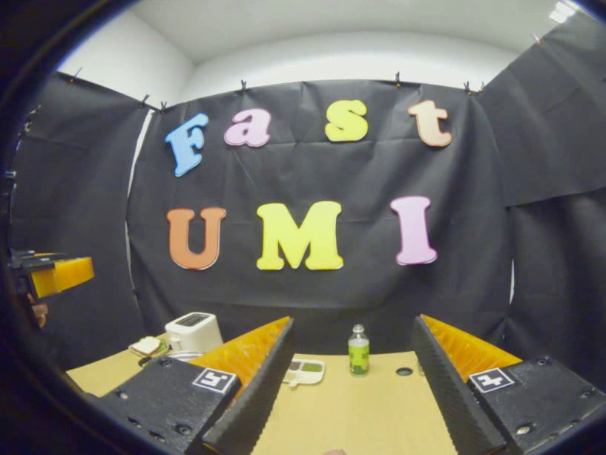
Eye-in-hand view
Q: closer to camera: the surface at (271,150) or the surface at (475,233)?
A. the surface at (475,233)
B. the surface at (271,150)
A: A
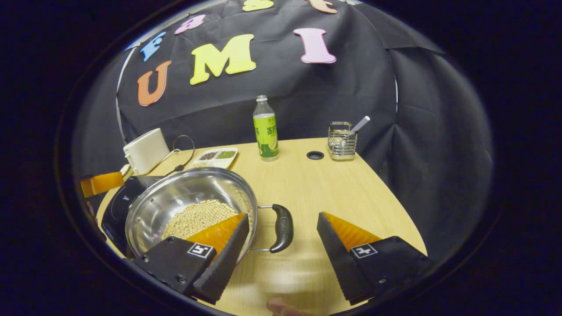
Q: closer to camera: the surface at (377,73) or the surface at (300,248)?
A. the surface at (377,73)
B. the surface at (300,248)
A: B
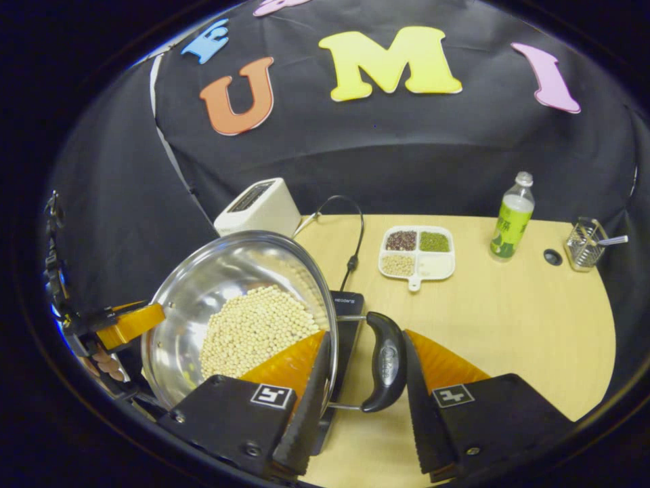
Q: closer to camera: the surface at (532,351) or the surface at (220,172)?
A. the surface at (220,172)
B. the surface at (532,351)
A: B
